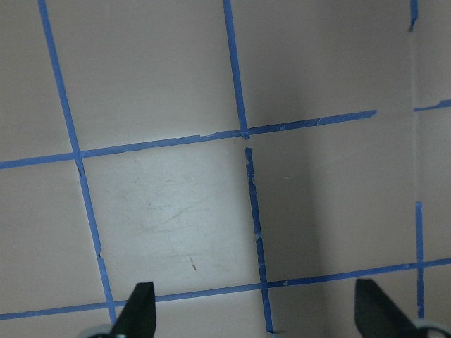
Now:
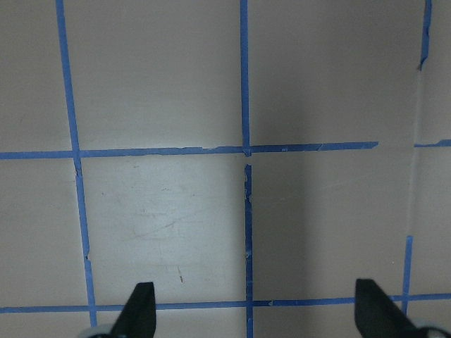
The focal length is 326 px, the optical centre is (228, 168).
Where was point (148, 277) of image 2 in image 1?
[161, 269]
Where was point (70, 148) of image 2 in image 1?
[71, 150]
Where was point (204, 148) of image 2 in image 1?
[201, 135]
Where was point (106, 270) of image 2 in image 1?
[120, 266]
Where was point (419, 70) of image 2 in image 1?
[411, 31]
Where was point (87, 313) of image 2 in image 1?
[106, 309]
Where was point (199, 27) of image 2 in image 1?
[184, 14]
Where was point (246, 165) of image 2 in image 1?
[246, 148]
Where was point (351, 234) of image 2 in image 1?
[358, 206]
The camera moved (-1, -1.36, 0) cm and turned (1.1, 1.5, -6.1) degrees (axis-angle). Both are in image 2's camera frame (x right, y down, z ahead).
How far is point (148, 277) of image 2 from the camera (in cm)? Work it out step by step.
Same point in image 1: (161, 269)
Lens distortion: small
Corrected for the turn = (161, 269) rotated by (-1.1, -1.5, 6.1) degrees = (141, 268)
Parallax in y = 268 - 277 = -9 px, too small to triangulate
Depth by eye ≈ 49.5 cm
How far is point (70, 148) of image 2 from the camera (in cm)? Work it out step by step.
Same point in image 1: (71, 150)
Lens distortion: small
Corrected for the turn = (71, 150) rotated by (-1.1, -1.5, 6.1) degrees = (63, 139)
Parallax in y = 139 - 148 = -9 px, too small to triangulate
Depth by eye ≈ 45.9 cm
